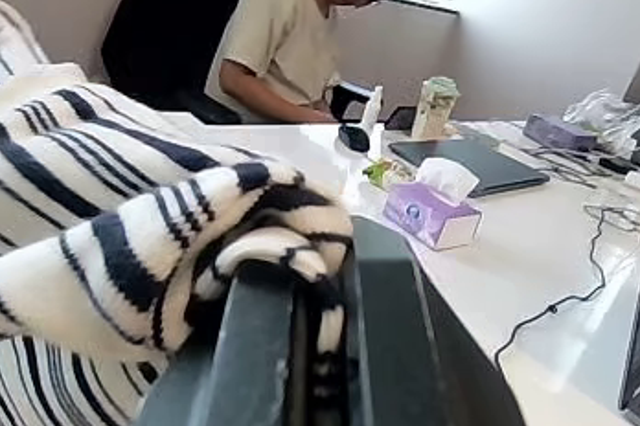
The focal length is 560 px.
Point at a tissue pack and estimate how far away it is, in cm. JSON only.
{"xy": [418, 210], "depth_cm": 92.0}
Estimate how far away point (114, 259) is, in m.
0.067
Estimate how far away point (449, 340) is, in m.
0.064
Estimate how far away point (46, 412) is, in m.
0.127
